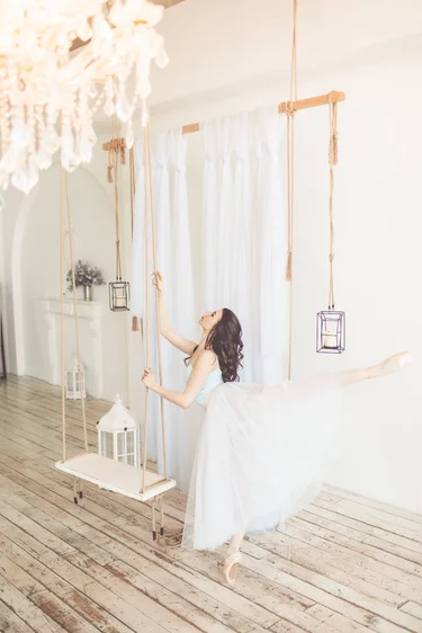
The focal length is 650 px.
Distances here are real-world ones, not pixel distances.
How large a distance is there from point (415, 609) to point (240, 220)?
2360 mm

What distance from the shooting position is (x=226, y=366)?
12.2 ft

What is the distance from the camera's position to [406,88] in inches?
156

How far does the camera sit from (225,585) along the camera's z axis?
10.9ft

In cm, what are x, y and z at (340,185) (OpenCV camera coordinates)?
(87, -88, 438)

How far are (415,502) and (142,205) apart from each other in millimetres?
2714

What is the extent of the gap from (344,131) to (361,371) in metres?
1.78

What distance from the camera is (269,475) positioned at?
3417mm

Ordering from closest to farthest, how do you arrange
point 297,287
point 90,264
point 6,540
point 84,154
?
point 84,154, point 6,540, point 297,287, point 90,264

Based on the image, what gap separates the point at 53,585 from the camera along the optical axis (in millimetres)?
3314

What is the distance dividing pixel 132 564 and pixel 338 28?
10.7 feet

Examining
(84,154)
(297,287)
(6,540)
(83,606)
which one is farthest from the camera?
(297,287)

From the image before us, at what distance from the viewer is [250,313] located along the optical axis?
4036mm

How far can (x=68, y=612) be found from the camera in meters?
3.07

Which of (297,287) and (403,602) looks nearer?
(403,602)

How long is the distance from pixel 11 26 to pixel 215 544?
259 centimetres

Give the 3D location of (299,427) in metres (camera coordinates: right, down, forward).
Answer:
(0.48, 0.59, 3.47)

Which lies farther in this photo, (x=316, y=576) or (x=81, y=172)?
(x=81, y=172)

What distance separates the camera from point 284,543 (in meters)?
3.80

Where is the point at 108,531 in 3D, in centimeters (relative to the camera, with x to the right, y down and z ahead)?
(-63, 132, 397)

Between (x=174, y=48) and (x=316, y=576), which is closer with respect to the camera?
(x=316, y=576)

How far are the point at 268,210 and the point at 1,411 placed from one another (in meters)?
4.32

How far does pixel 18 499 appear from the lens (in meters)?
4.48
